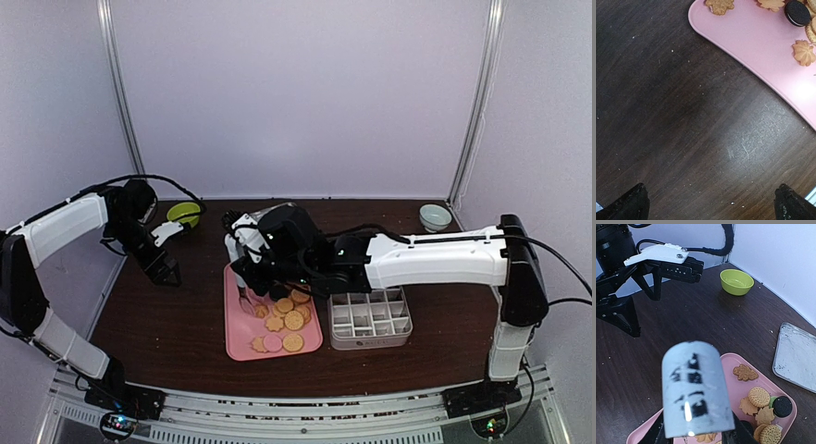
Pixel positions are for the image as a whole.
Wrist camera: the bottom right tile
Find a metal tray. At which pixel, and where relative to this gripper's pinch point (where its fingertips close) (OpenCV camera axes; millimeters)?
[800,357], offset (268, 10, 282)

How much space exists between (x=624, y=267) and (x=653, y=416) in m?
0.25

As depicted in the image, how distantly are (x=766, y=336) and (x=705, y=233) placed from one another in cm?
45.2

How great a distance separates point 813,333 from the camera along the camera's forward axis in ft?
1.45

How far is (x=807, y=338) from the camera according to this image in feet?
1.37

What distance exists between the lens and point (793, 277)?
1.566 feet

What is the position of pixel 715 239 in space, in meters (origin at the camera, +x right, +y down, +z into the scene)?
(0.046, -0.400, 0.579)

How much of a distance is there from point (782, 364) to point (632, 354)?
14.29 inches

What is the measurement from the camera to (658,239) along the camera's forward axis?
437mm

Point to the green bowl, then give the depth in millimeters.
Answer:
(736,281), 523 millimeters

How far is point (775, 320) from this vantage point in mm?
451

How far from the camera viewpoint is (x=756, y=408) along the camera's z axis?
0.880ft

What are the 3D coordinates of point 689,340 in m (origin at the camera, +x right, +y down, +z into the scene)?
(-0.040, 0.015, 0.373)

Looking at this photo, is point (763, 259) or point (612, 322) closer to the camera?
point (612, 322)

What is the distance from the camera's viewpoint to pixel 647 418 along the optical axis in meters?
0.25

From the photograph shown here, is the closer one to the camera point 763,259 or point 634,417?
point 634,417

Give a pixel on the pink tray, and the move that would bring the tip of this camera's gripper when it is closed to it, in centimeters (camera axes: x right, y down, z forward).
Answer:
(729, 377), offset (5.6, 3.9, 22.9)

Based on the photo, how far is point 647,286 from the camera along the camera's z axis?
0.26 m

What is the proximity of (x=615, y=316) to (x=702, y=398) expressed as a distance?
0.17 m

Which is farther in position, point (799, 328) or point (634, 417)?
point (799, 328)
